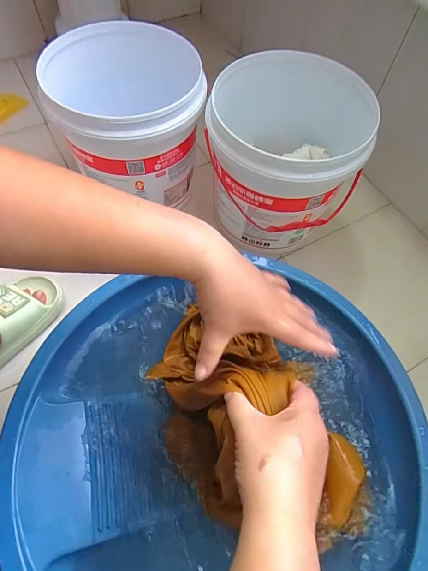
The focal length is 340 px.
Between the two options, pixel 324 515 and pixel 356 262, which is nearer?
pixel 324 515

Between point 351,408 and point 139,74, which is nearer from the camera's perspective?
point 351,408

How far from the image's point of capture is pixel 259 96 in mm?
614

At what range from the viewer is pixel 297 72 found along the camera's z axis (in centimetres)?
57.8

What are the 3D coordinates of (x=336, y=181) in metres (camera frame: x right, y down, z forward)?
(0.186, -0.157, 0.516)

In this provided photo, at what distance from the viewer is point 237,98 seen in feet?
2.00

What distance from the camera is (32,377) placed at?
0.43 meters

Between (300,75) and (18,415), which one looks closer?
(18,415)

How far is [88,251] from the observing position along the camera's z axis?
0.895ft

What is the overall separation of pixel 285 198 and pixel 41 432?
0.47 metres

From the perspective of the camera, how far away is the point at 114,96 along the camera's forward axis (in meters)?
0.70

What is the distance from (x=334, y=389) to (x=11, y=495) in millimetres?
405

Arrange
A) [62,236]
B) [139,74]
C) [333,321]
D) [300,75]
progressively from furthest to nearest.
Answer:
[139,74], [300,75], [333,321], [62,236]

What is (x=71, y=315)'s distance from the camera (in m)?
0.47

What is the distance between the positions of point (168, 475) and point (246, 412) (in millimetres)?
202

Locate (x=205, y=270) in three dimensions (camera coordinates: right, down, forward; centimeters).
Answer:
(-0.7, -1.2, 27.9)

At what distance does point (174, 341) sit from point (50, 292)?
0.28 meters

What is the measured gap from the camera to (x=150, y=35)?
61.3 centimetres

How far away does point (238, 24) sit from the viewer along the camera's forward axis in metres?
1.09

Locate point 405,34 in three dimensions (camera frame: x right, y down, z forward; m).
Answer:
(0.335, -0.439, 0.598)

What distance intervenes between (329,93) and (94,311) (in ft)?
1.76

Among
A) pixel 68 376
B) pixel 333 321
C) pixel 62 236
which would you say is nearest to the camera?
pixel 62 236
